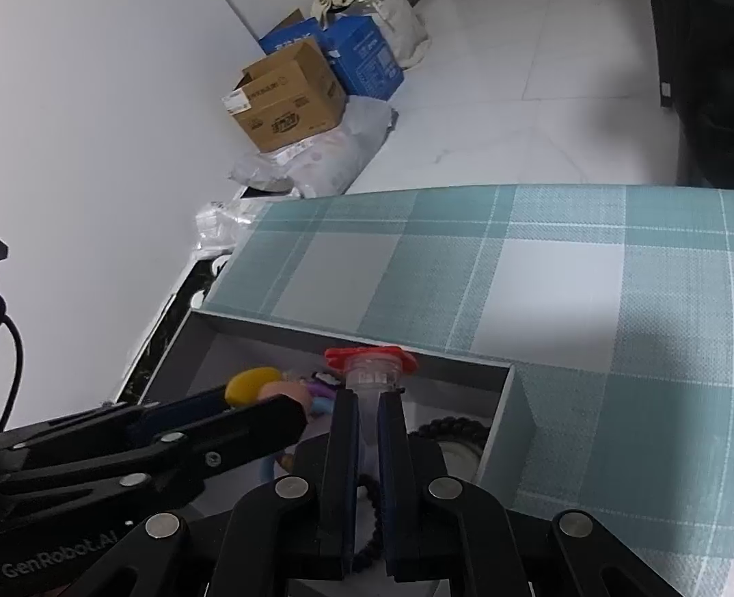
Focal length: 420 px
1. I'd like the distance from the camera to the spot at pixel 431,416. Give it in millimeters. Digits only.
185
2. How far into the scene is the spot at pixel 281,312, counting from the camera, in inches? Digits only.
11.2
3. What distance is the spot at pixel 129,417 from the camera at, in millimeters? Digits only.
152
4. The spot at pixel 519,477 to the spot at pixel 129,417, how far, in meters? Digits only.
0.164
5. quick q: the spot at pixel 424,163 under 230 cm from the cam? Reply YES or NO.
YES
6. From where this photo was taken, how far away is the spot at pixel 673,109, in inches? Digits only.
28.5
